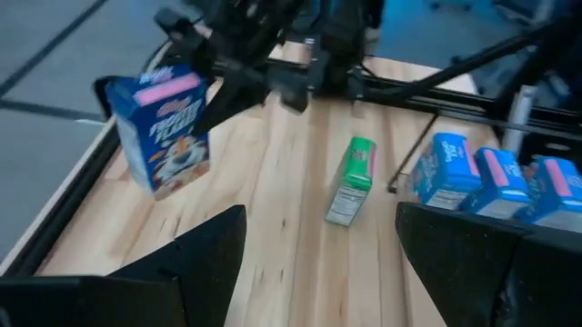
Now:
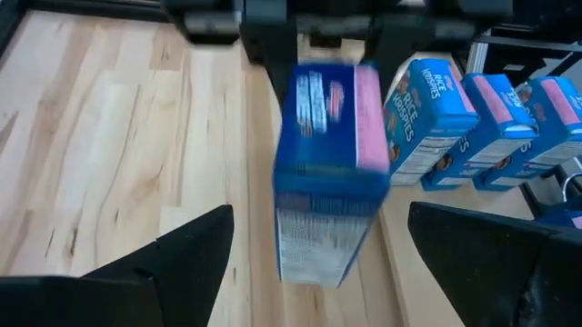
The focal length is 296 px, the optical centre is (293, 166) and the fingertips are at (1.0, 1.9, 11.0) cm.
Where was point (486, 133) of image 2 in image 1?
[489, 194]
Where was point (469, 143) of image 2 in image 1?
[477, 200]
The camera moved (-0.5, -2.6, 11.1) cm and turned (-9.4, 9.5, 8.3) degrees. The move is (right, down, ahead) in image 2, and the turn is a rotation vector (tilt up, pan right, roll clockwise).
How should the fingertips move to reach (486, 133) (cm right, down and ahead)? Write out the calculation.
Same point in image 1: (489, 194)
Lens distortion: small
Without the rotation = (489, 194) rotated by (9.4, -9.5, -8.3) degrees = (424, 122)
Parallax in x = 424 − 486 = -62 px
Pixels from centre = 424 − 293 = 131 px
Depth = (focal length × move right − pixels from centre × move ahead) ÷ parallax = (296 × (-0.5) − 131 × 11.1) ÷ (-62) = (-148 − 1454.1) ÷ (-62) = -1602.1 ÷ (-62) = 25.8 cm
Right of the camera ≈ 17.0 cm
Down from the camera ≈ -2.8 cm
From the fingertips = (right, down, depth) − fingertips = (17.0, -2.8, 25.8) − (1.0, 1.9, 11.0) = (16.0, -4.7, 14.8) cm
If I closed now, would that point be between the fingertips? no
